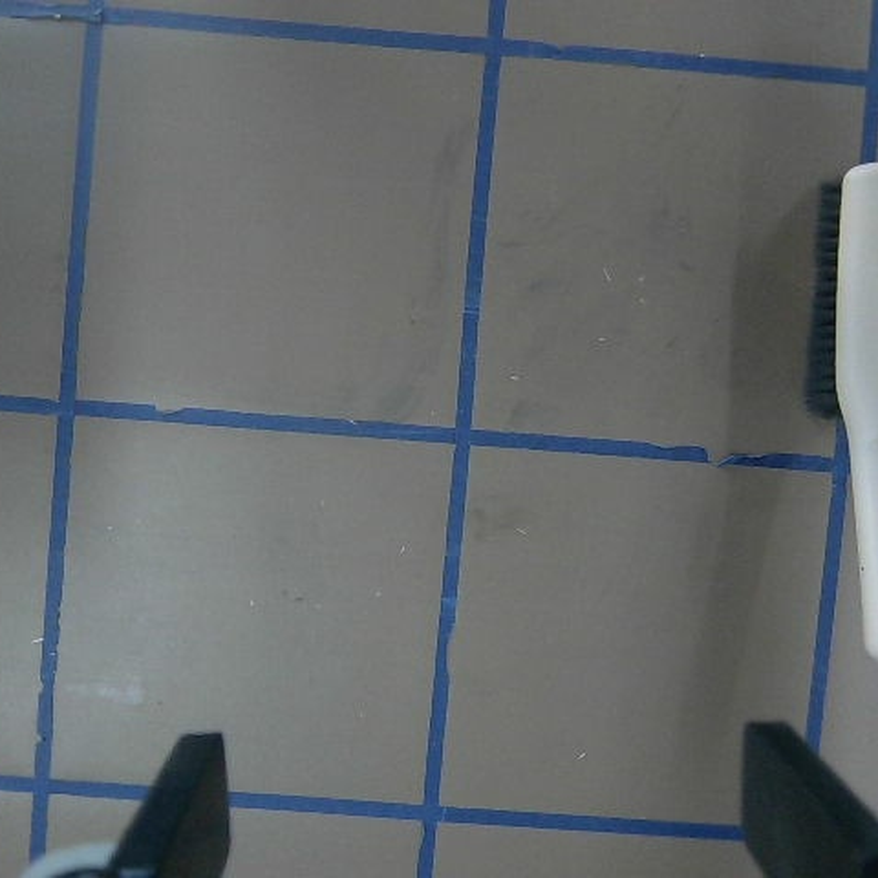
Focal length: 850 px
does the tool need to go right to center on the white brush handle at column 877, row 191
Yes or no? yes
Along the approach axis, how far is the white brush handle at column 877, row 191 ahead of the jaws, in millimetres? 329 mm
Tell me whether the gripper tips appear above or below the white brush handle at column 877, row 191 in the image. below
